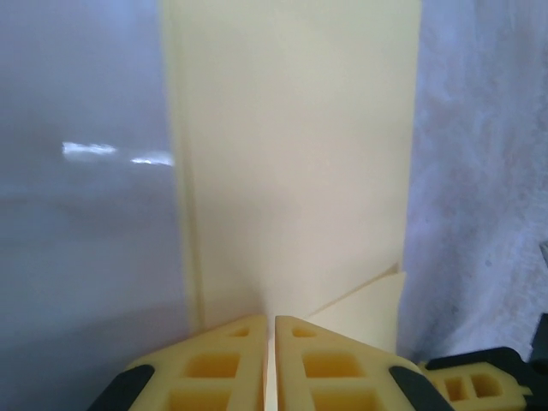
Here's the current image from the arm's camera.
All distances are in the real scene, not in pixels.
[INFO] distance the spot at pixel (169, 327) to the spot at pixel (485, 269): 22.6 centimetres
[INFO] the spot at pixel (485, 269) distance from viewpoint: 22.5 centimetres
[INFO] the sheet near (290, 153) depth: 9.3 centimetres
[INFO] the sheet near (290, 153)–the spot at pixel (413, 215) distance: 8.0 centimetres
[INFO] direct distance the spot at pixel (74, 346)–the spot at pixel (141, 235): 2.5 centimetres
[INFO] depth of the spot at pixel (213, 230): 8.1 centimetres
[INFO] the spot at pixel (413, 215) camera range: 14.5 centimetres
